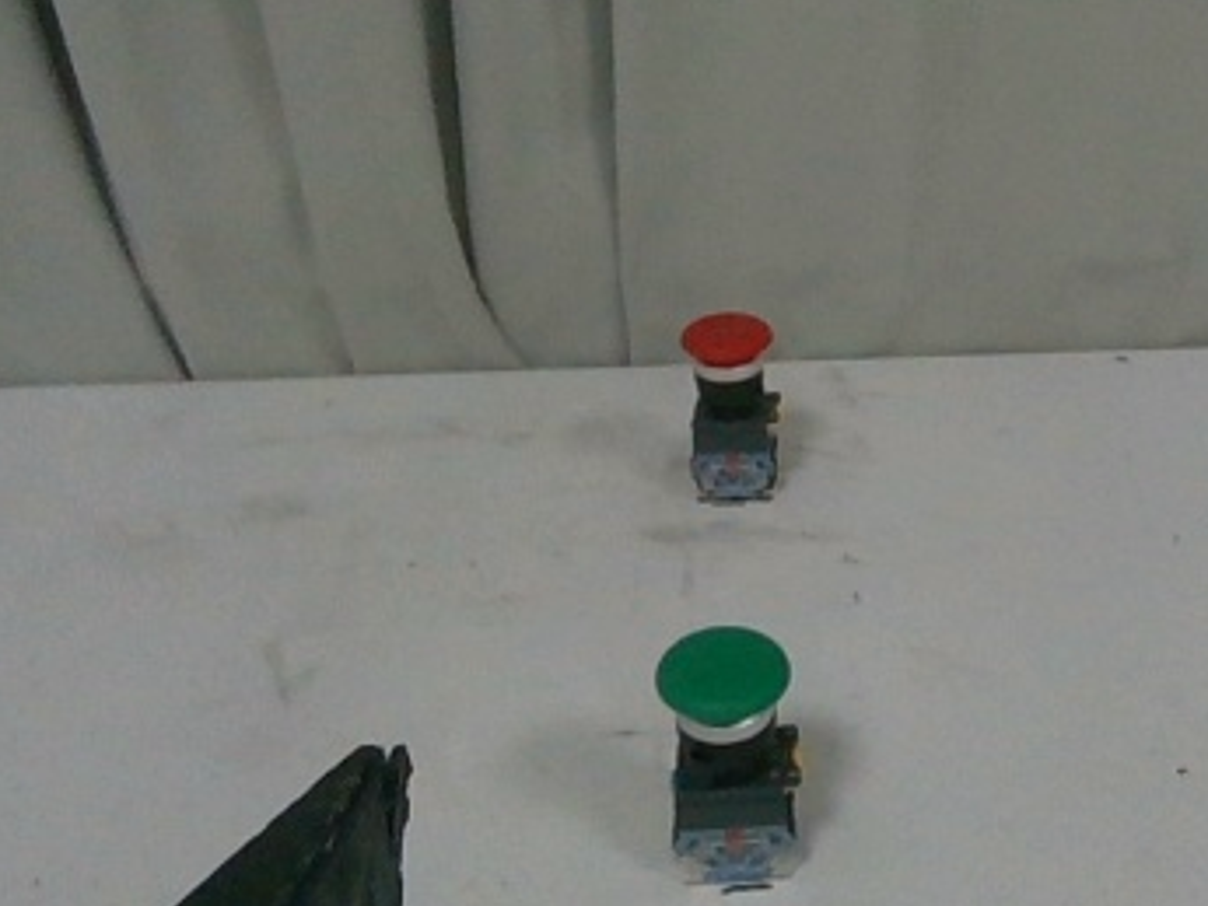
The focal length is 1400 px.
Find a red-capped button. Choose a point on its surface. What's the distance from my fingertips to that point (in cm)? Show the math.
Where the fingertips would meet: pixel (914, 753), depth: about 10.0 cm
Red-capped button: pixel (726, 337), depth: about 57.9 cm
Forward = object depth - fingertip depth = 57.9 - 10.0 = 47.9 cm
Right of the fingertips: about -4.0 cm
Down from the fingertips: about -6.5 cm
Total distance = sqrt(forward^2 + right^2 + down^2) = sqrt(47.9^2 + (-4.0)^2 + (-6.5)^2) = 48.5 cm
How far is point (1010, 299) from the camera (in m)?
0.69
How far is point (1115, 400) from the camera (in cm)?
67.1
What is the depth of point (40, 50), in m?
0.61
